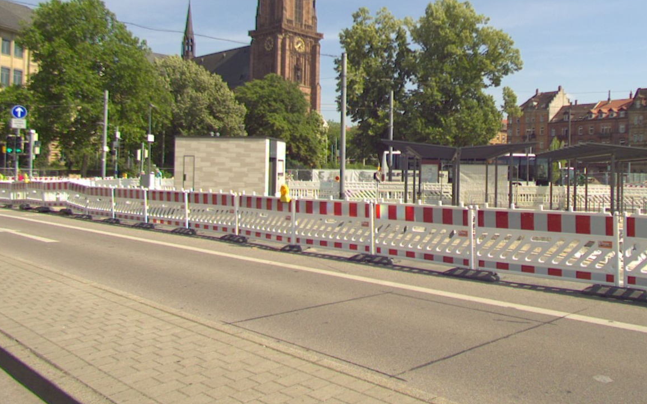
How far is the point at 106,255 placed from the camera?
421 inches

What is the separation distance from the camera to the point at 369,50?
2636 inches

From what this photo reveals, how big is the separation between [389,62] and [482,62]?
14.9 metres

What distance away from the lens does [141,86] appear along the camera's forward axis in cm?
6479

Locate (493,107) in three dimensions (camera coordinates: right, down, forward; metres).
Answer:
(18.57, -9.99, 59.12)

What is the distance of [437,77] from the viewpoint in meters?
56.7

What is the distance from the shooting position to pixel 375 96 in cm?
5915

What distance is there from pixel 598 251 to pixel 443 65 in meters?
50.4

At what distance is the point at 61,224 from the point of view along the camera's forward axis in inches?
706

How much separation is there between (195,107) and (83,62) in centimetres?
1329

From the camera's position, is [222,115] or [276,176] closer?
[276,176]

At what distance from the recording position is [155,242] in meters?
13.1

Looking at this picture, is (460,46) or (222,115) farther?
(222,115)

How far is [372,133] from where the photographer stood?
5784cm

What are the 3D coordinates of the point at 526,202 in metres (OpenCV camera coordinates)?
(9.30, 0.05, 24.93)

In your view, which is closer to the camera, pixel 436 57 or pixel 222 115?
pixel 436 57

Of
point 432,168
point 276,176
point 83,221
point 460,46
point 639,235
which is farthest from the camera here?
point 460,46

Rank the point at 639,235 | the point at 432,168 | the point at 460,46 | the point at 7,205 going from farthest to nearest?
1. the point at 460,46
2. the point at 432,168
3. the point at 7,205
4. the point at 639,235

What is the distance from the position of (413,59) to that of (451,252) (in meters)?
55.6

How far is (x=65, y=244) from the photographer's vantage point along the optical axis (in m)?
12.2

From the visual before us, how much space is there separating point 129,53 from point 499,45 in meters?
41.3

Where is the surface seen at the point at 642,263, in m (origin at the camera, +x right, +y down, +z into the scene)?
(5.58, 1.06, 9.39)

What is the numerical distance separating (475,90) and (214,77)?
38180mm
